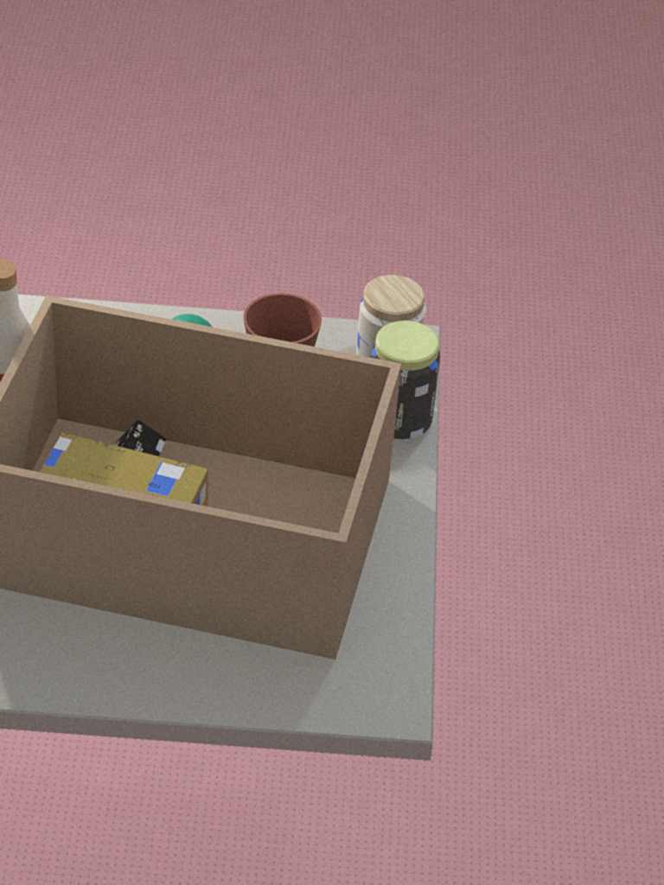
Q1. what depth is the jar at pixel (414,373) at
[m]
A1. 2.17m, roughly.

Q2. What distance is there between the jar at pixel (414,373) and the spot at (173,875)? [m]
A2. About 0.92m, straight-line.

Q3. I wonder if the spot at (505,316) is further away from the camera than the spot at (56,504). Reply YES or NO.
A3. YES

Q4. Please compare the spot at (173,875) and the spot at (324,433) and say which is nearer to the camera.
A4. The spot at (324,433), by the look of it.

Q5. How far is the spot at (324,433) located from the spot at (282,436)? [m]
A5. Estimated: 0.05m.

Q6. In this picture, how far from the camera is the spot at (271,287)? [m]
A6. Roughly 3.64m from the viewpoint.

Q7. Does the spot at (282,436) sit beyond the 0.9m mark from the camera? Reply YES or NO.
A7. YES

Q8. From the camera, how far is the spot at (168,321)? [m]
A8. 2.11m, roughly.

